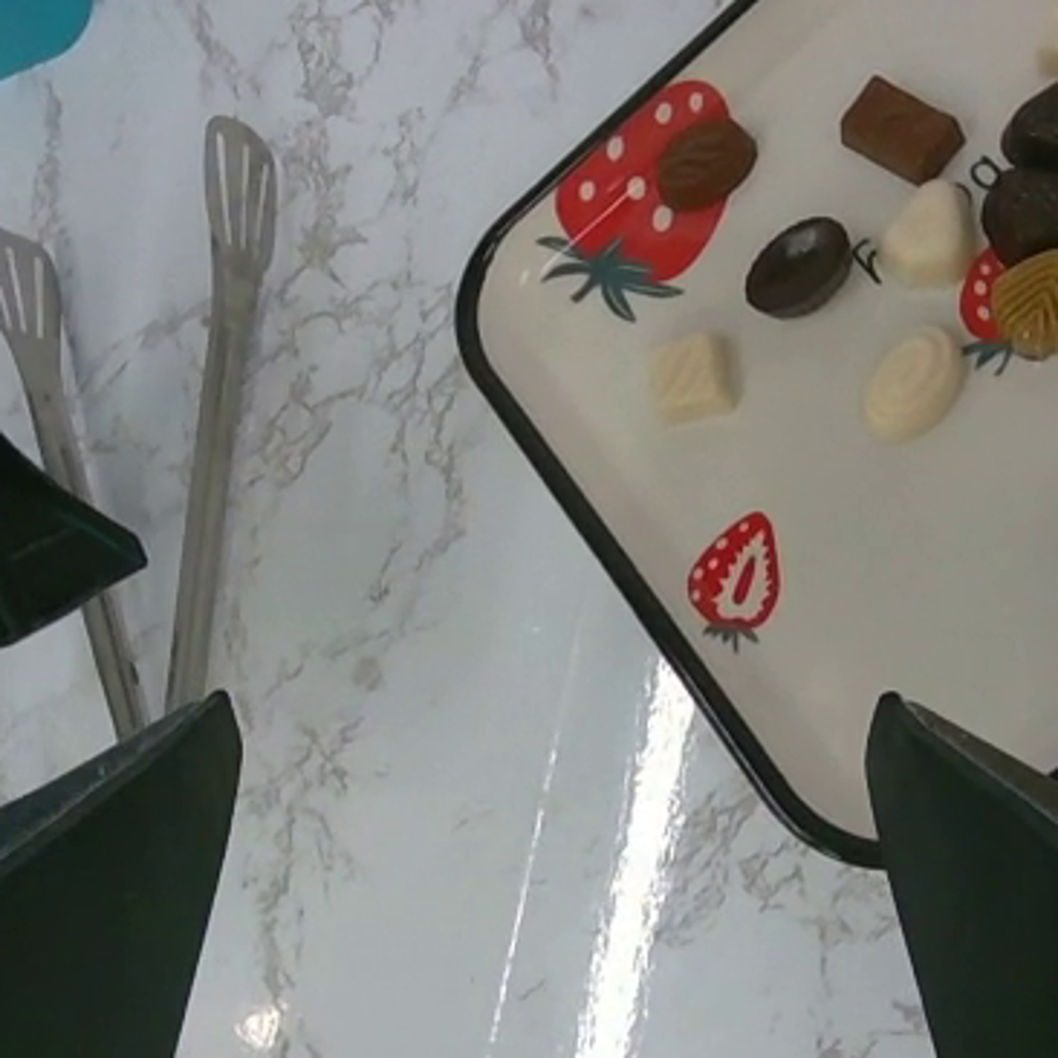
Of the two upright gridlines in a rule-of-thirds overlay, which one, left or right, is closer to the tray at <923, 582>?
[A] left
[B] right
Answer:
[B]
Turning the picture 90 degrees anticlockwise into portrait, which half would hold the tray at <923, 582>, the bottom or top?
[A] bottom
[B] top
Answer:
[B]
